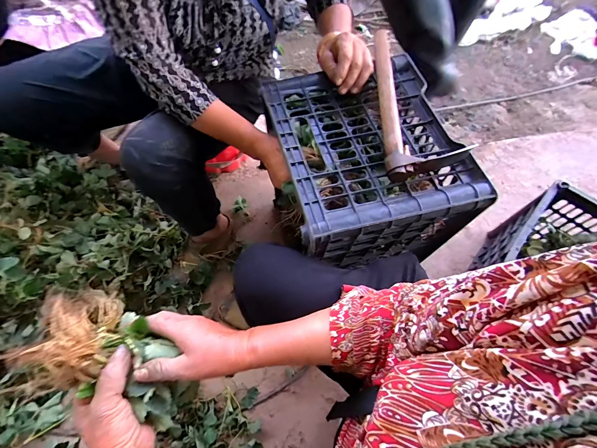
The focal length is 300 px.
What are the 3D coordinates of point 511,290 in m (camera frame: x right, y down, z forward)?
(0.136, 0.043, 0.193)

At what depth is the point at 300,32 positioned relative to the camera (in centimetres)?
144.4

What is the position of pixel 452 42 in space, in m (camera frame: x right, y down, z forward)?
(0.478, -0.563, 0.938)

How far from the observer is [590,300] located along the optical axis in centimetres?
15.8

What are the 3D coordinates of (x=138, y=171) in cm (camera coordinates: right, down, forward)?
(-27.3, -8.9, 51.4)

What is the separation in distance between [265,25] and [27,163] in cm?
89.3

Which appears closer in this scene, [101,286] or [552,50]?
[101,286]

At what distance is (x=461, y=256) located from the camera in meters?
0.888

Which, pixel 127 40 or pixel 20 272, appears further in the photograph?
pixel 20 272

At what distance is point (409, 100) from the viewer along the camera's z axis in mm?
558

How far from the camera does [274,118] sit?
514mm

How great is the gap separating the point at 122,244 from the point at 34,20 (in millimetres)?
570

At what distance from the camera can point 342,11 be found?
61.1cm

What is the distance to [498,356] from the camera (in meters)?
0.187

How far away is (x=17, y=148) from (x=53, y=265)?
489 mm

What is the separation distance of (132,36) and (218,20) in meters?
0.149

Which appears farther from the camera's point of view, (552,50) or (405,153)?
(552,50)

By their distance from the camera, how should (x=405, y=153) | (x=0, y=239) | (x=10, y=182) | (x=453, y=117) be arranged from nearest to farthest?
(x=405, y=153) → (x=0, y=239) → (x=10, y=182) → (x=453, y=117)

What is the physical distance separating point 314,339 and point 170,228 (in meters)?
0.647

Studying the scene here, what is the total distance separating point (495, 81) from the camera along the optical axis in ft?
4.446

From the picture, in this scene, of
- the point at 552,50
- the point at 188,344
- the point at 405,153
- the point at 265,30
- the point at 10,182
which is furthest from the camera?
the point at 552,50

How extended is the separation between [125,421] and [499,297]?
368 millimetres

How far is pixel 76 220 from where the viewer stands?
2.610ft
